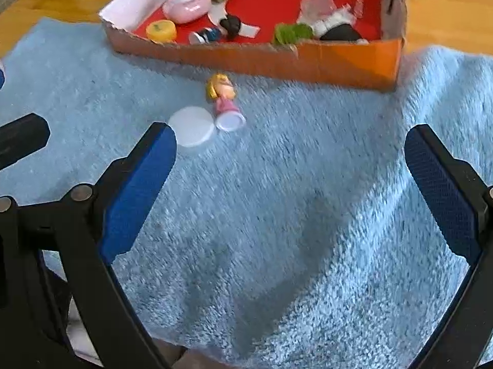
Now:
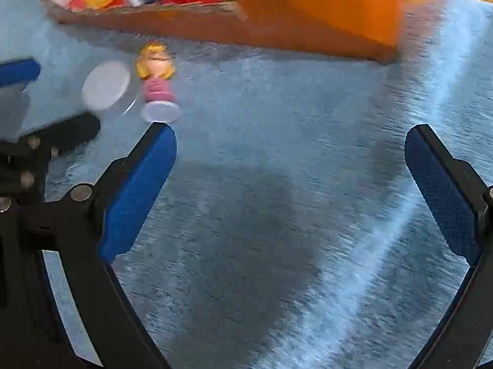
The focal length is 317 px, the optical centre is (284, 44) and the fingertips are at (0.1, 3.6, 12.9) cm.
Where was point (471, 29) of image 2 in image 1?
[448, 70]
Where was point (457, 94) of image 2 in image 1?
[437, 112]
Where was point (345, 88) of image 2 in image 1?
[360, 109]
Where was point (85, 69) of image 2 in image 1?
[153, 90]
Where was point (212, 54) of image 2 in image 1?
[263, 84]
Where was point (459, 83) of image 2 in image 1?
[438, 105]
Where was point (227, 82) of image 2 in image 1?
[278, 104]
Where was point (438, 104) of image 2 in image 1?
[424, 116]
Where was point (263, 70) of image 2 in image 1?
[303, 95]
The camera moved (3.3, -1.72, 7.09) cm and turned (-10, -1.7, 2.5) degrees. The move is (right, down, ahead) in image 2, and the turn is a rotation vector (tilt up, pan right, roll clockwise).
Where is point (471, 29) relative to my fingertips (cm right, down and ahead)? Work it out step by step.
Match in image 1: (448, 70)
Lens distortion: too large to triangulate
Depth ≈ 16.3 cm
Right of the camera ≈ 11.0 cm
Down from the camera ≈ -0.9 cm
Offset = (right, down, depth) - fingertips = (11.0, -0.9, 16.3) - (0.1, 3.6, 12.9) = (10.9, -4.5, 3.4) cm
Between the fingers? no
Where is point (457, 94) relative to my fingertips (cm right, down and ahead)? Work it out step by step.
Match in image 1: (437, 112)
Lens distortion: too large to triangulate
Depth ≈ 14.1 cm
Right of the camera ≈ 8.7 cm
Down from the camera ≈ 2.5 cm
Offset = (right, down, depth) - fingertips = (8.7, 2.5, 14.1) - (0.1, 3.6, 12.9) = (8.6, -1.1, 1.2) cm
Between the fingers? no
